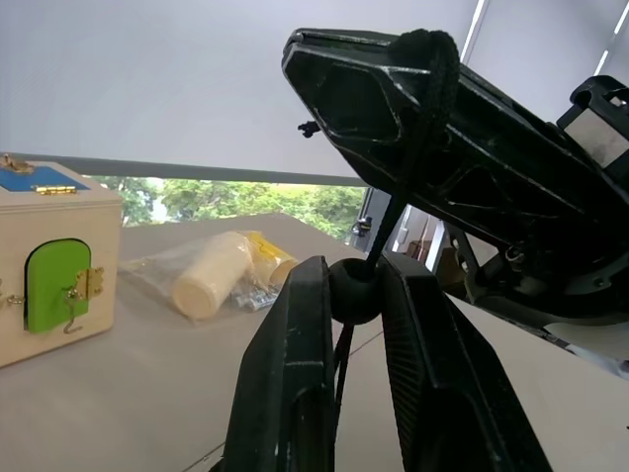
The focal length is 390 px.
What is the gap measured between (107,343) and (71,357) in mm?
31

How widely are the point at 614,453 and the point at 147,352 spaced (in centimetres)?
45.6

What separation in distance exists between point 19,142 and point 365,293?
0.635 m

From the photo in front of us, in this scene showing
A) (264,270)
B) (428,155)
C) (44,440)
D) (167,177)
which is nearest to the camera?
(428,155)

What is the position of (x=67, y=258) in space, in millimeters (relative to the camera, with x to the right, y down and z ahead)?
(-183, 17, 288)

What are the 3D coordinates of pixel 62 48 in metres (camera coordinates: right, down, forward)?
(-0.359, -0.267, 0.552)

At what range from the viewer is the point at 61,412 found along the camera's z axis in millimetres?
269

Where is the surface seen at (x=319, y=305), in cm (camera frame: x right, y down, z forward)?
(0.1, 1.3, 7.4)

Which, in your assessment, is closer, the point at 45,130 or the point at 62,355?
the point at 62,355

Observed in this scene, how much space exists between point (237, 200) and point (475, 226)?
0.932 m

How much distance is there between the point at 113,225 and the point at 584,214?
0.317 meters

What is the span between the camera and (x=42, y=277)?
0.275m

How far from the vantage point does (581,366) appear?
1.760ft

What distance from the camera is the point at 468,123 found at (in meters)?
0.073

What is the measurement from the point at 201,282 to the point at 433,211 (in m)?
0.334

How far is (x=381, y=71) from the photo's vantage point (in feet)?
0.226

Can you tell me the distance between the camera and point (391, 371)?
0.076 m

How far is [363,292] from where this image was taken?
90 millimetres

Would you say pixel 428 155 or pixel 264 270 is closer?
pixel 428 155

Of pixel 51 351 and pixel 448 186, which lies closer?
pixel 448 186

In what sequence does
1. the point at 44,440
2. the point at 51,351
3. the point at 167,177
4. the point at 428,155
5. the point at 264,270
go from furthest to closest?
the point at 167,177 > the point at 264,270 > the point at 51,351 > the point at 44,440 > the point at 428,155

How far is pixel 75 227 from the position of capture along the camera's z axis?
0.287 metres

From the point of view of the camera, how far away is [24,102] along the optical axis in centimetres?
53.3
